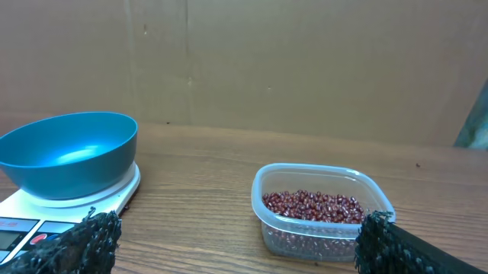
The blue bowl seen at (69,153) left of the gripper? yes
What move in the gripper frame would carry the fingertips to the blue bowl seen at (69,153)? left by 27.8 cm; down by 11.7 cm; forward by 27.1 cm
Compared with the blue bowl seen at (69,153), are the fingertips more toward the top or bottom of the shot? bottom
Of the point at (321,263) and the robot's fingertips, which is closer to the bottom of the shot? the point at (321,263)
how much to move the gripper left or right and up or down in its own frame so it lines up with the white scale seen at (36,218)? left by 25.6 cm; down by 14.8 cm
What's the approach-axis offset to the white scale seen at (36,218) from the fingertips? 16.0 cm
